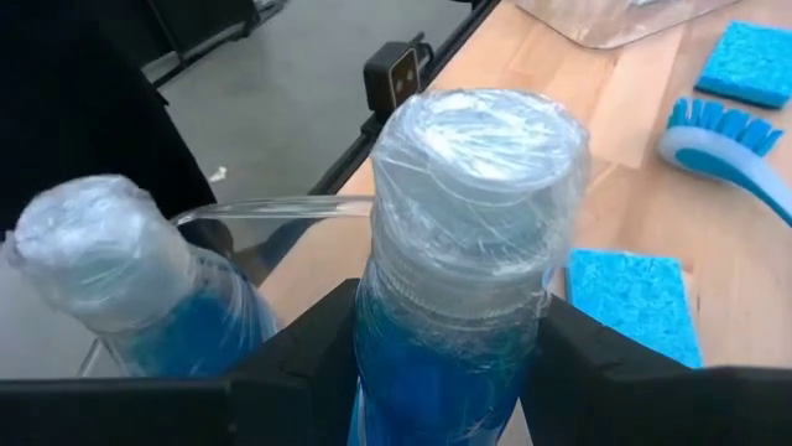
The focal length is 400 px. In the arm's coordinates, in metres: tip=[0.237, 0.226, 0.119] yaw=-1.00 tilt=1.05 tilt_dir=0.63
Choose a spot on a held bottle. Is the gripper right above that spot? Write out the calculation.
Held bottle: at (460, 259)
Going straight down, the gripper lands at: (431, 293)
Error right in the picture ≈ 0.006 m
Error up in the picture ≈ -0.015 m, ignoring height (the point only appears above the landing spot because of the viewpoint)
Picture right, in the arm's axes = (cos(yaw), sin(yaw)) = (cos(-1.00), sin(-1.00)) = (0.540, -0.841)
Picture up, in the arm's axes = (-sin(yaw), cos(yaw)) = (0.841, 0.540)
Move = error right × picture right + error up × picture up = 0.006 × (0.540, -0.841) + (-0.015) × (0.841, 0.540) = (-0.009, -0.013) m
Target = tip + move = (0.237, 0.226) + (-0.009, -0.013) = (0.228, 0.213) m
Distance to move = √((-0.009)² + (-0.013)²) = 0.016 m
Lined up (within 0.02 m)? 0.016 < 0.02, so yes
